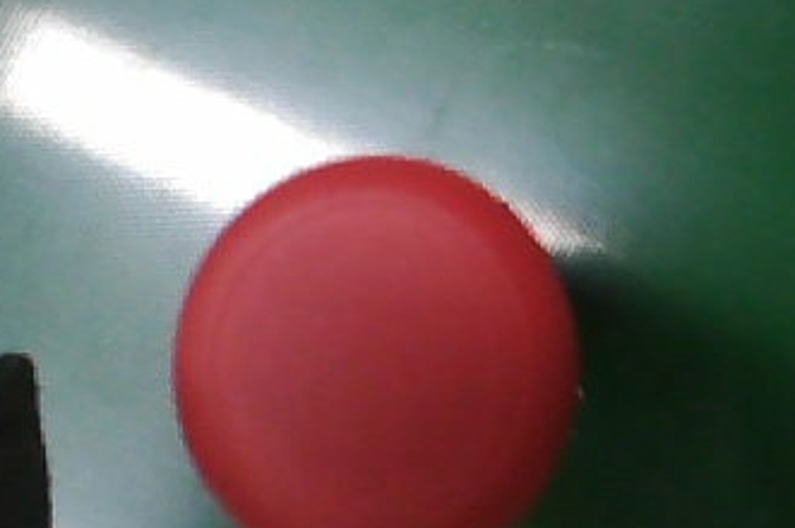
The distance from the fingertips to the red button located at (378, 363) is 1.6 cm.
